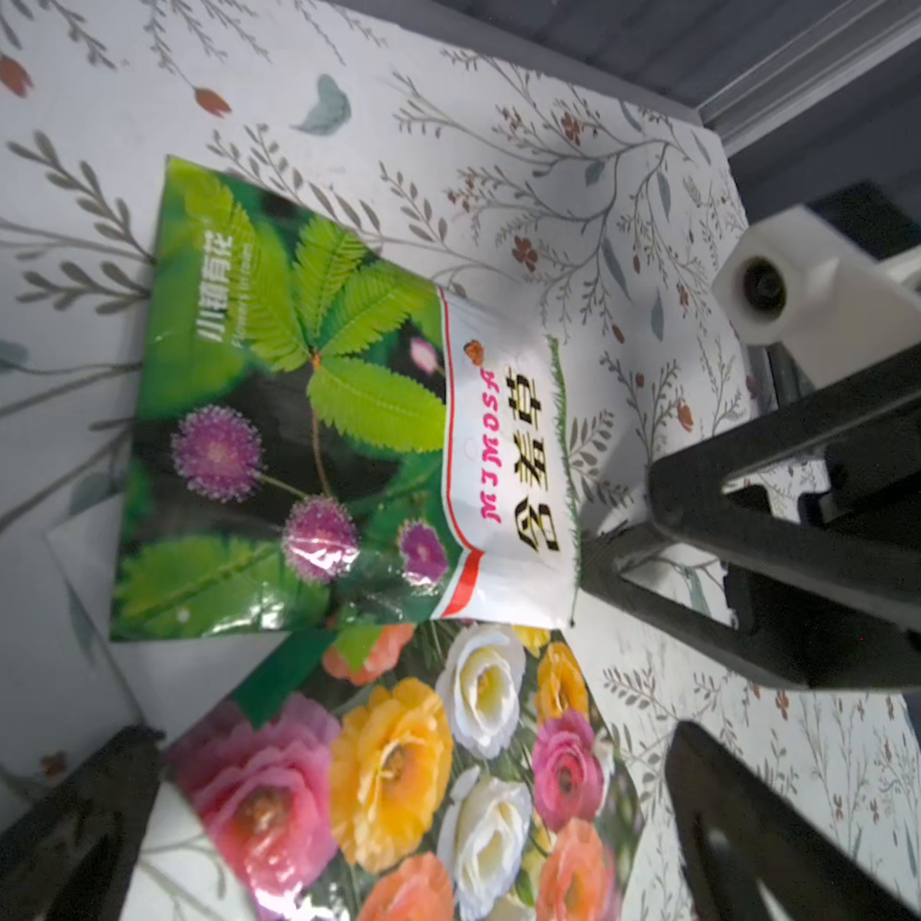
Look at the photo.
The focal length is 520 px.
Centring the green mimosa packet at (293,399) horizontally in the photo means moving it to the right.
the on-screen vertical direction for getting the rose-print packet at (429,767) to the green mimosa packet at (293,399) is up
